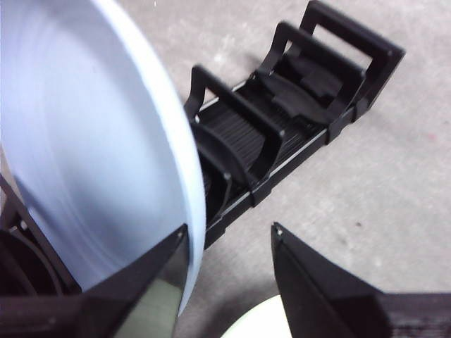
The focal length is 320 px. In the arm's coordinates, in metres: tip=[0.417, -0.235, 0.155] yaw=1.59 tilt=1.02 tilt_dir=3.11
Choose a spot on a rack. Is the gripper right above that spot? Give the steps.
Rack: pixel (282, 113)
Where the gripper would land: (219, 316)
Gap right in the picture ≈ 0.065 m
Gap up in the picture ≈ 0.204 m
Picture right, in the arm's axes = (cos(yaw), sin(yaw)) = (cos(1.59), sin(1.59)) = (-0.019, 1.000)
Picture up, in the arm's axes = (-sin(yaw), cos(yaw)) = (-1.000, -0.019)
Move = gap right × picture right + gap up × picture up = 0.065 × (-0.019, 1.000) + 0.204 × (-1.000, -0.019) = (-0.205, 0.061) m
New position = tip + move = (0.417, -0.235) + (-0.205, 0.061) = (0.212, -0.174) m
Distance to move = √((-0.205)² + 0.061²) = 0.214 m
Lined up (within 0.02 m)? 0.214 ≥ 0.02, so no
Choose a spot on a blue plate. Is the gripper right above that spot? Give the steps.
Blue plate: pixel (78, 148)
Where the gripper would land: (219, 316)
Gap right in the picture ≈ -0.095 m
Gap up in the picture ≈ 0.078 m
Picture right, in the arm's axes = (cos(yaw), sin(yaw)) = (cos(1.59), sin(1.59)) = (-0.019, 1.000)
Picture up, in the arm's axes = (-sin(yaw), cos(yaw)) = (-1.000, -0.019)
Move = gap right × picture right + gap up × picture up = -0.095 × (-0.019, 1.000) + 0.078 × (-1.000, -0.019) = (-0.076, -0.096) m
New position = tip + move = (0.417, -0.235) + (-0.076, -0.096) = (0.341, -0.331) m
Distance to move = √((-0.076)² + (-0.096)²) = 0.122 m
Lined up (within 0.02 m)? 0.122 ≥ 0.02, so no
